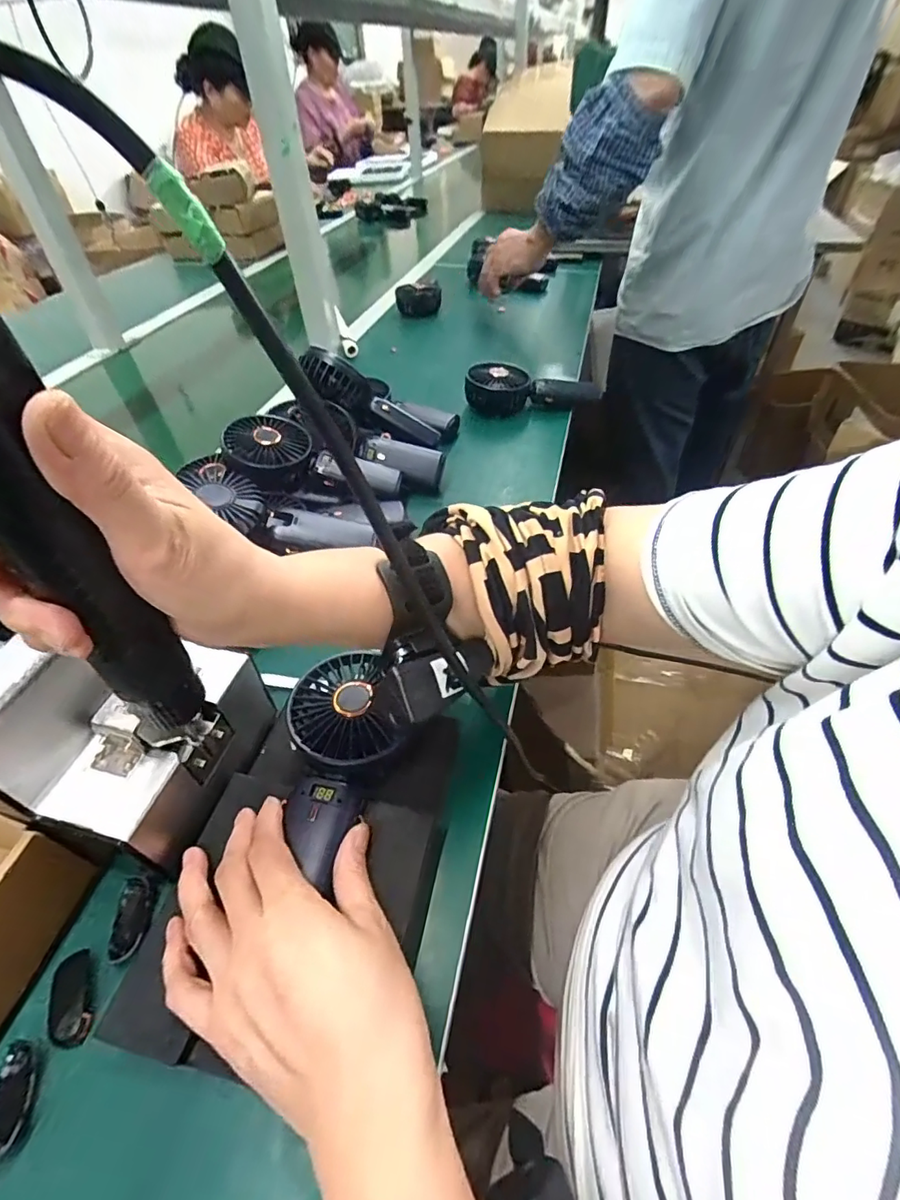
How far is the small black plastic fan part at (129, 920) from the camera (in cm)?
30.5
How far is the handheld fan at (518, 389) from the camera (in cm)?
66.8
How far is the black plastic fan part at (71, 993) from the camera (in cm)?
28.0
